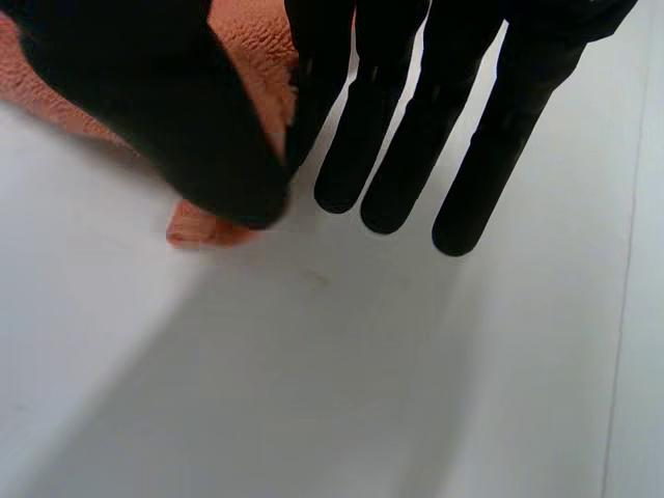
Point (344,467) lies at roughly 12.9cm from the camera.
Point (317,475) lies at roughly 12.7cm from the camera.
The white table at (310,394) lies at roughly 13.0cm from the camera.
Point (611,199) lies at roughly 21.3cm from the camera.
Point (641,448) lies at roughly 14.7cm from the camera.
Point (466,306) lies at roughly 15.9cm from the camera.
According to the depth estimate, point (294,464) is 12.7cm from the camera.
